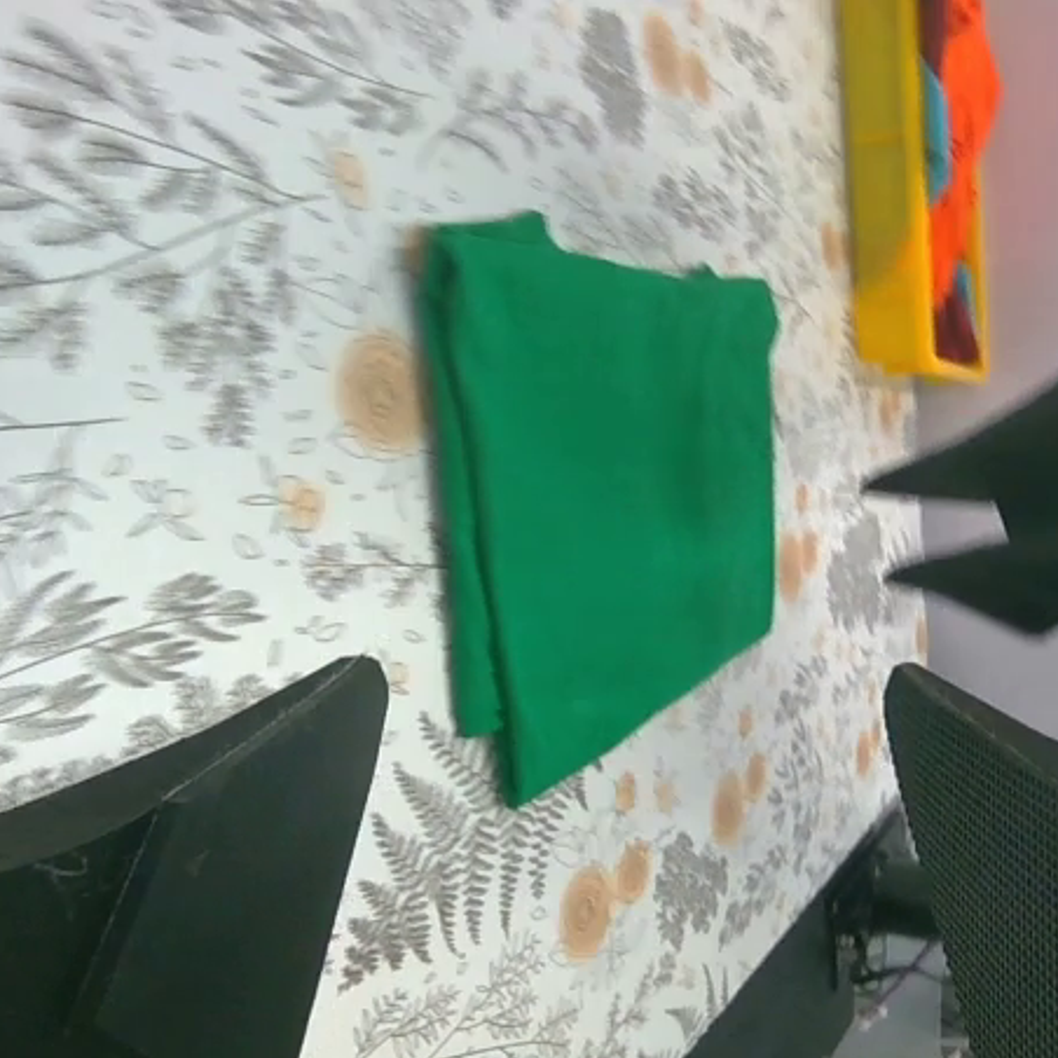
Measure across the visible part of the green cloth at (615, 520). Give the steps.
Physical span ≈ 19.9 cm
Endpoints: (592, 261), (635, 730)
Apparent span = √((635 − 592)² + (730 − 261)²) = 471 px
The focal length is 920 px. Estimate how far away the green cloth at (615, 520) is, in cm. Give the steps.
Depth = focal length × physical span / apparent span = 920 × 19.9 / 471 = 38.9 cm
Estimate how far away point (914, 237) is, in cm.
71.1
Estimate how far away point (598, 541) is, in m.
0.380
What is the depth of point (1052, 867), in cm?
8.8
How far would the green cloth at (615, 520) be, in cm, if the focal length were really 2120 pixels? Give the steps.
Depth = focal length × physical span / apparent span = 2120 × 19.9 / 471 = 89.6 cm
